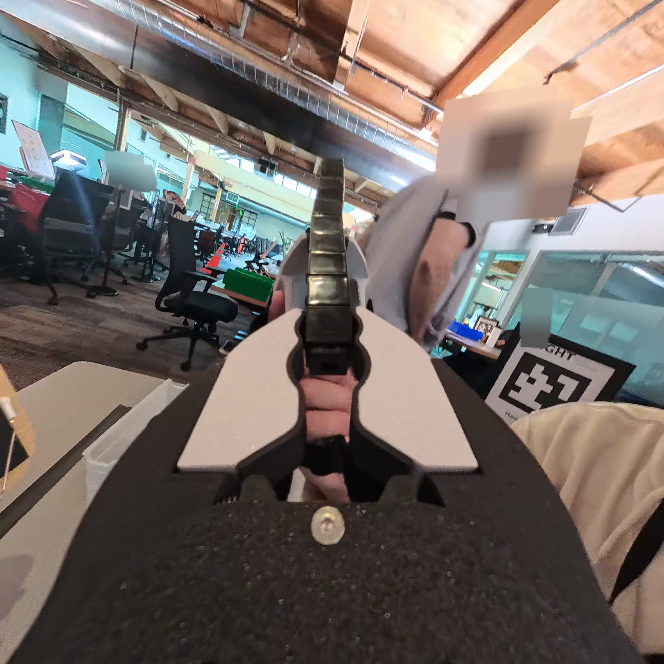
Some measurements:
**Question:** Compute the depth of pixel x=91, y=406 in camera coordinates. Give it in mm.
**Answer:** around 538 mm

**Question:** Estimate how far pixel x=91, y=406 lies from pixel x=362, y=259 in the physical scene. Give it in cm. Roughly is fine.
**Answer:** around 63 cm

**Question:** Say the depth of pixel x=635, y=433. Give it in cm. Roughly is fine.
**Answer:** around 34 cm

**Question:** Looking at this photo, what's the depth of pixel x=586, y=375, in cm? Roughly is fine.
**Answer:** around 69 cm

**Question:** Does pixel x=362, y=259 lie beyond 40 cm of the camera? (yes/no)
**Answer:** no

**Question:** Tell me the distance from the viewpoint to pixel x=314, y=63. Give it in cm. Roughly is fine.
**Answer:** around 338 cm

